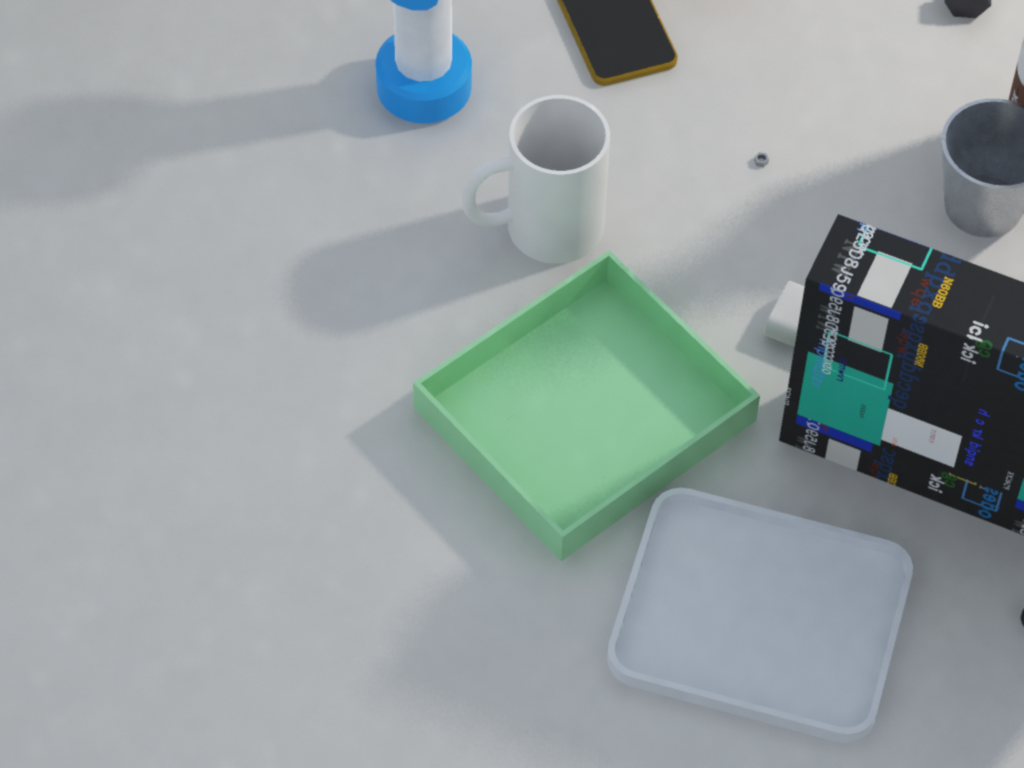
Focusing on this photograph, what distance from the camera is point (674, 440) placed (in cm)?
205.3

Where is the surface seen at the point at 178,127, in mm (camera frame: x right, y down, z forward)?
(-250, -192, 2203)

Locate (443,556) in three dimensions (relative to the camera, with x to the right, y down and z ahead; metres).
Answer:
(-0.047, 0.117, 2.003)

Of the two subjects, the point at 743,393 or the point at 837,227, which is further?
the point at 743,393

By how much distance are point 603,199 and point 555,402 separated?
6.10 inches

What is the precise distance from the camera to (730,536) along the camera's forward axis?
2.011 metres

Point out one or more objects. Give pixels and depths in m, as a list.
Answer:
- tray (761, 614): 1.978 m
- mug (545, 197): 2.074 m

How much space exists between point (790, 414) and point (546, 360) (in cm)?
18.3

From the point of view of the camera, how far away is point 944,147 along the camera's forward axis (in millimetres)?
2107

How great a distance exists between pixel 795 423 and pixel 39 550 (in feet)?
1.722

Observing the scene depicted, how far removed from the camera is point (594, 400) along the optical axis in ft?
6.793

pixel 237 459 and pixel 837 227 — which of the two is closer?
pixel 837 227

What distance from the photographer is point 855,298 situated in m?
1.886

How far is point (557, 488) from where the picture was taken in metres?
2.030

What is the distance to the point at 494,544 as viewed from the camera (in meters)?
2.009

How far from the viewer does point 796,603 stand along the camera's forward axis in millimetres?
1983

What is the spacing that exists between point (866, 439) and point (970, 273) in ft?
0.542

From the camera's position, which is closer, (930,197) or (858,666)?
(858,666)
